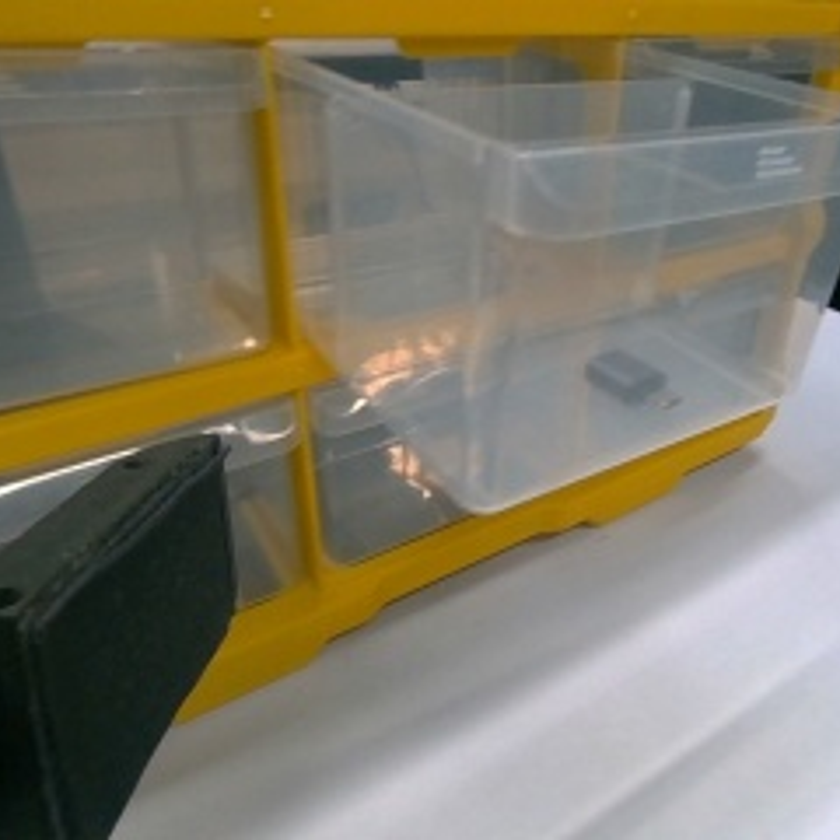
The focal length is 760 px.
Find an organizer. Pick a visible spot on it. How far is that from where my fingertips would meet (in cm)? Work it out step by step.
Where the fingertips would meet: at (555, 471), depth ≈ 11.4 cm
Organizer: at (568, 229), depth ≈ 12.3 cm
Forward = object depth − fingertip depth = 12.3 − 11.4 = 0.9 cm
Right of the fingertips ≈ 0.3 cm
Down from the fingertips ≈ -3.8 cm
Distance = √(forward² + right² + down²) = √(0.9² + 0.3² + (-3.8)²) = 3.9 cm
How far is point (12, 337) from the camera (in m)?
0.181
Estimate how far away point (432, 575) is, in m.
0.300
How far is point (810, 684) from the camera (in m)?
0.276
